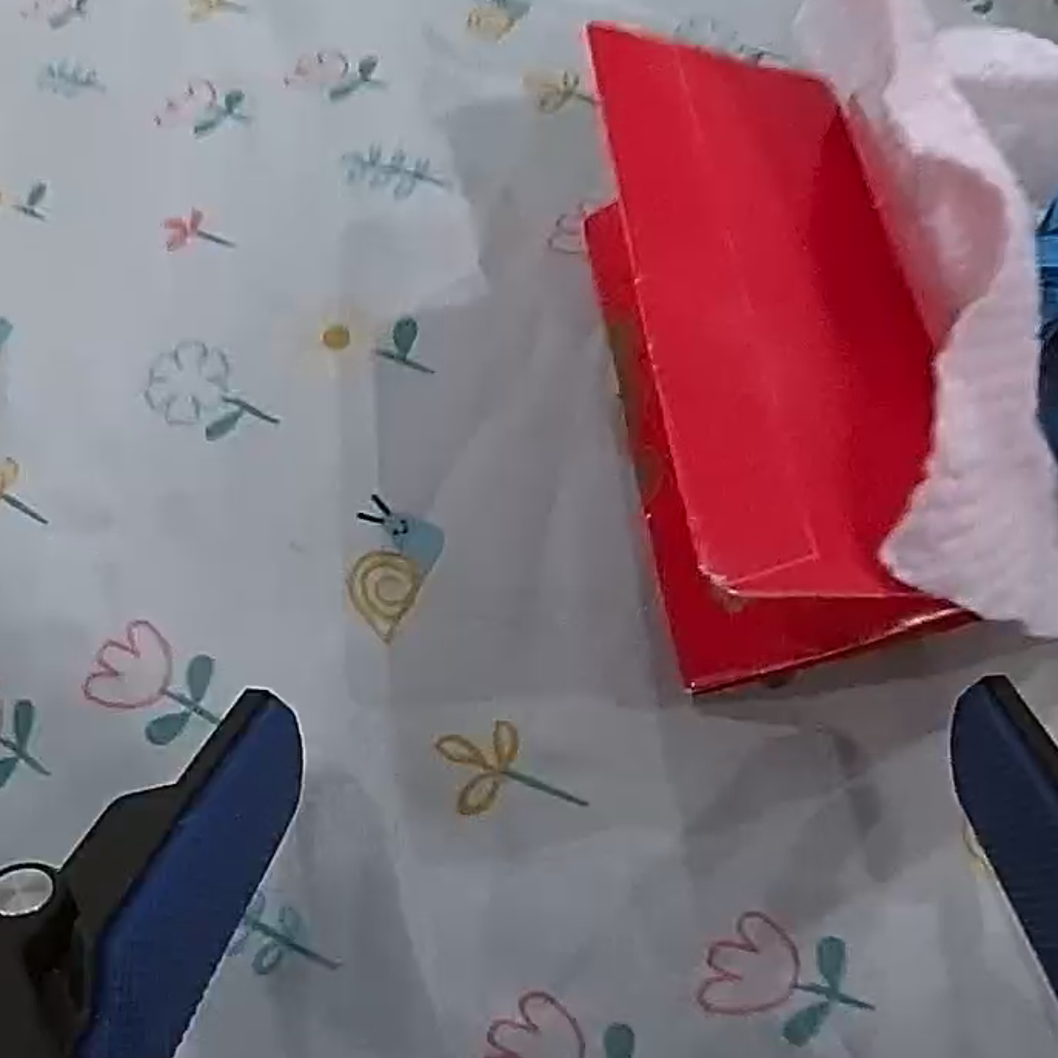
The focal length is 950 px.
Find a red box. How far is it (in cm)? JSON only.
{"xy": [773, 350], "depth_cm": 11.0}
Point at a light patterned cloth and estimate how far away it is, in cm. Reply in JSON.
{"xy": [20, 308], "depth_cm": 15.7}
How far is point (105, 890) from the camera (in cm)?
7.0
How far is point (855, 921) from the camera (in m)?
0.114
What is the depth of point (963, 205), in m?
0.107
